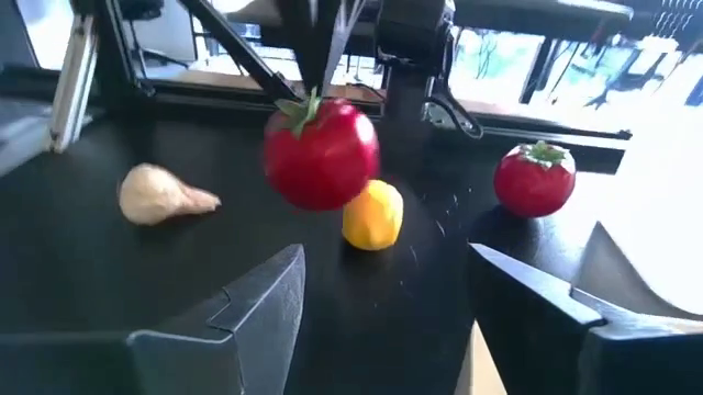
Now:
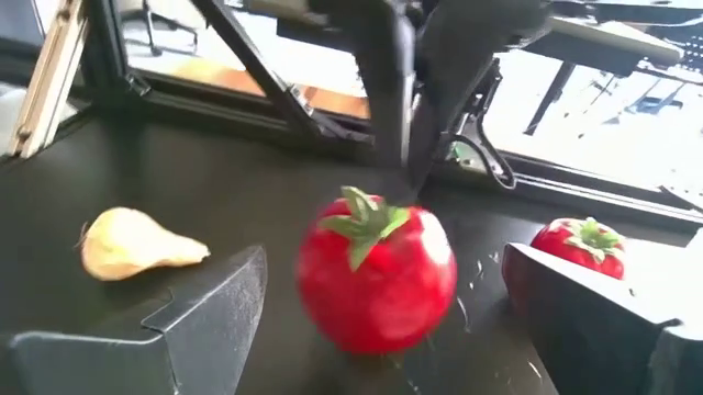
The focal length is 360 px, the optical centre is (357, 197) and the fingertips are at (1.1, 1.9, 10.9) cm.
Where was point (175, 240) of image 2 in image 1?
[192, 192]
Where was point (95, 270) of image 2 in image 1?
[132, 212]
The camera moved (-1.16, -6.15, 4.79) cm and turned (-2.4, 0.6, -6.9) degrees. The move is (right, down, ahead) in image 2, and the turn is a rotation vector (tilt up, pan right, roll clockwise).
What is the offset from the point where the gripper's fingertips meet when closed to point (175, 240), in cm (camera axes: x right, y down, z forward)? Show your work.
In image 1: (192, 192)
Lens distortion: small
Corrected for the turn = (192, 192) rotated by (2.4, -0.6, 6.9) degrees = (190, 157)
Disparity in y = 157 - 240 = -83 px
Pixels from centre = 157 - 197 = -40 px
Depth = (focal length · move down - pixels from centre · move ahead) / disparity = (360 · (-6.15) - (-40) · 4.79) / (-83) = (-2214 - (-191.6)) / (-83) = -2022.4 / (-83) = 24.4 cm
Right of the camera = (x - centre x) · depth / focal length = (175 - 357) · 24.4 / 360 = -12.3 cm
Down from the camera = (y - centre y) · depth / focal length = (240 - 197) · 24.4 / 360 = 2.9 cm
From the fingertips = (right, down, depth) - fingertips = (-12.3, 2.9, 24.4) - (1.1, 1.9, 10.9) = (-13.4, 1.0, 13.5) cm
If I closed now, would that point be between the fingertips? no
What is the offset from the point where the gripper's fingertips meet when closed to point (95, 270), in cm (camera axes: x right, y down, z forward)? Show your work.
In image 1: (132, 212)
Lens distortion: small
Corrected for the turn = (132, 212) rotated by (2.4, -0.6, 6.9) degrees = (127, 169)
Disparity in y = 169 - 270 = -101 px
Pixels from centre = 169 - 197 = -28 px
Depth = (focal length · move down - pixels from centre · move ahead) / disparity = (360 · (-6.15) - (-28) · 4.79) / (-101) = (-2214 - (-134.12)) / (-101) = -2079.88 / (-101) = 20.6 cm
Right of the camera ≈ -15.3 cm
Down from the camera ≈ 4.2 cm
From the fingertips = (right, down, depth) - fingertips = (-15.3, 4.2, 20.6) - (1.1, 1.9, 10.9) = (-16.4, 2.3, 9.7) cm
If I closed now, would that point be between the fingertips? no
